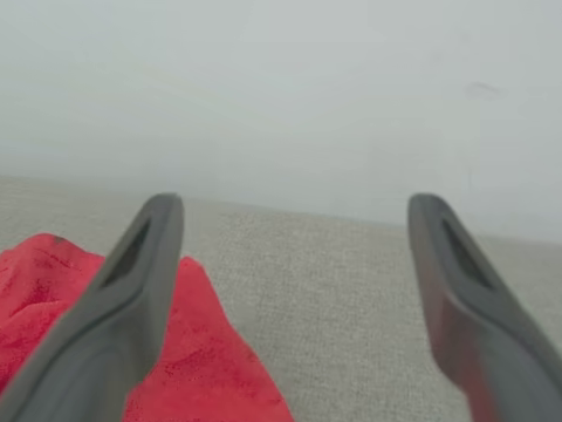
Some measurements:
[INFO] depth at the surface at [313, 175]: 68cm
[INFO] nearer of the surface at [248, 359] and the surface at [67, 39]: the surface at [248, 359]
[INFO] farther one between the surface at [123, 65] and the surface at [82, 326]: the surface at [123, 65]
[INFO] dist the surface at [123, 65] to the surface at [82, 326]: 62cm
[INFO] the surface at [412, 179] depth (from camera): 65cm
